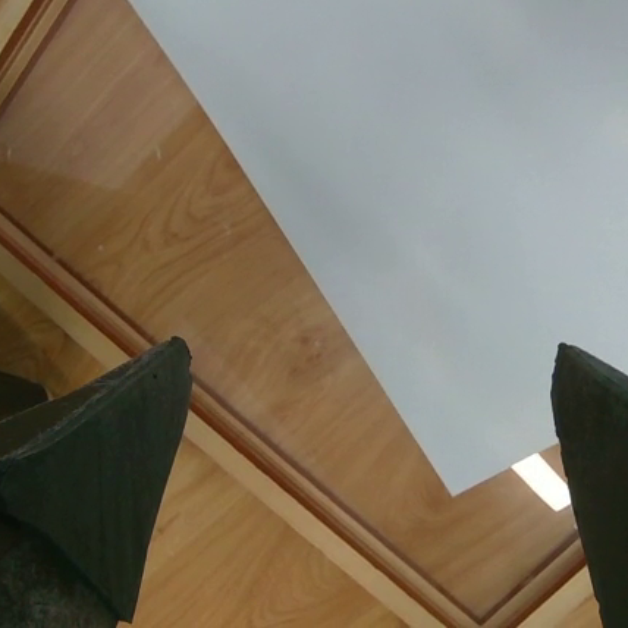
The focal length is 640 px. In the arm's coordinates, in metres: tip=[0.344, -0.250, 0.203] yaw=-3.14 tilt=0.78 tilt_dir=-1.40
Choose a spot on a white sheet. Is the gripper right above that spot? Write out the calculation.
White sheet: at (606, 137)
Where the gripper would land: (428, 271)
Error right in the picture: about 0.086 m
Error up in the picture: about 0.070 m
Picture right, in the arm's axes = (cos(yaw), sin(yaw)) = (cos(-3.14), sin(-3.14)) = (-1.000, -0.002)
Picture up, in the arm's axes = (-sin(yaw), cos(yaw)) = (0.002, -1.000)
Move = error right * picture right + error up * picture up = 0.086 * (-1.000, -0.002) + 0.070 * (0.002, -1.000) = (-0.086, -0.070) m
New position = tip + move = (0.344, -0.250) + (-0.086, -0.070) = (0.258, -0.320) m
Distance to move = sqrt((-0.086)^2 + (-0.070)^2) = 0.111 m
Lined up (within 0.02 m)? 0.111 >= 0.02, so no
